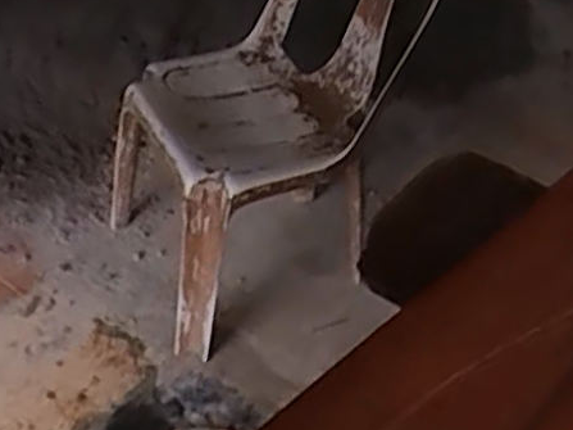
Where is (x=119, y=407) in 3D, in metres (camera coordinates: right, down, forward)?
(-0.288, 0.332, 1.565)

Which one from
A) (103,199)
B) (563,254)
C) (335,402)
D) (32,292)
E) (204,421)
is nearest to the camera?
(335,402)

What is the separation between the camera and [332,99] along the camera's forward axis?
164.4 cm

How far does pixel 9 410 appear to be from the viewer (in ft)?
5.037

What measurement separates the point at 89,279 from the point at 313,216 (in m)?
0.490

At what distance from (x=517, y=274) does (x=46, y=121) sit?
1541 millimetres

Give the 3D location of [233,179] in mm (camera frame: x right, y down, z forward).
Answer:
(-83, -57, 1407)

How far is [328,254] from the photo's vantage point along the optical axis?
1898 millimetres

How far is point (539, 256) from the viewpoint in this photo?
634 millimetres

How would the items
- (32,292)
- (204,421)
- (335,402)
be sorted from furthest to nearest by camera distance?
1. (32,292)
2. (204,421)
3. (335,402)

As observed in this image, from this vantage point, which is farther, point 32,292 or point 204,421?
point 32,292

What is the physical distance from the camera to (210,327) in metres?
1.614

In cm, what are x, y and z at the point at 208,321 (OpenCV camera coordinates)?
(-13.9, 18.9, 160.5)

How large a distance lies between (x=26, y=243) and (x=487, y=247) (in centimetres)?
132.2

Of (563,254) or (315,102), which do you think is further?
(315,102)

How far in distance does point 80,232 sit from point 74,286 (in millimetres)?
134

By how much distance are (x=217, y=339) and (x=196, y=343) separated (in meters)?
0.040

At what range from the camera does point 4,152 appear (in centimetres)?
193.6

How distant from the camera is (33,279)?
1726mm

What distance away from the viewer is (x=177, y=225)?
190.5cm

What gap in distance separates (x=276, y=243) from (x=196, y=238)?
0.528m

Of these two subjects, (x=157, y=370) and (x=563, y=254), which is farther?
(x=157, y=370)

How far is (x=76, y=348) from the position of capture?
1649 mm
